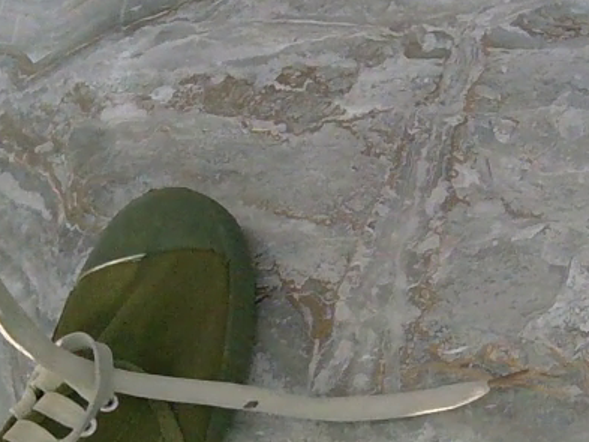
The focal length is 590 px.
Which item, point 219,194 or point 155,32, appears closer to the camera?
point 219,194

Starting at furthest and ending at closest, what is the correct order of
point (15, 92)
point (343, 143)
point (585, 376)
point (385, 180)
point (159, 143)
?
point (15, 92) → point (159, 143) → point (343, 143) → point (385, 180) → point (585, 376)

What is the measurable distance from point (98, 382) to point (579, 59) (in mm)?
248

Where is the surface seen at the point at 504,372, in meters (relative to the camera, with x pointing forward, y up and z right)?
(0.221, -0.060, 0.083)

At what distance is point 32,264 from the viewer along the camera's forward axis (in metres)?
0.37

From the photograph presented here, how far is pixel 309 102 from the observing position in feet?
1.06

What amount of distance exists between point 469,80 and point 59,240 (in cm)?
25.3

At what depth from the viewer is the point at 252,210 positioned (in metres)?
0.31

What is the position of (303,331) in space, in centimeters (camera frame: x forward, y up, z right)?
(26.8, -5.1, 0.5)

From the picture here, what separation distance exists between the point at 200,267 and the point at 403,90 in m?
0.14

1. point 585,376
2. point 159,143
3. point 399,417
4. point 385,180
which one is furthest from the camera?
point 159,143

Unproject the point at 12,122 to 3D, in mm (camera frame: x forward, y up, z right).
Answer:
(435, 68, -196)

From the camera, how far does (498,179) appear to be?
0.26m

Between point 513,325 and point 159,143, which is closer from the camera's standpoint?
point 513,325

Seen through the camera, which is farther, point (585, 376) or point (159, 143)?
point (159, 143)

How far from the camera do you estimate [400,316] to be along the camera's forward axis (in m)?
0.25

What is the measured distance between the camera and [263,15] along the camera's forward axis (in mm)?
366

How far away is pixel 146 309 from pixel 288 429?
82 millimetres

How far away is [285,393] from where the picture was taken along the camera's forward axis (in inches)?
10.21

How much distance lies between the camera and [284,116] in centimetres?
32.6

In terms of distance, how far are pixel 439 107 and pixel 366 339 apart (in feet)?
0.39

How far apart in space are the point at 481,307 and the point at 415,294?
29 millimetres

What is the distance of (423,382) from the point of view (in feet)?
0.77
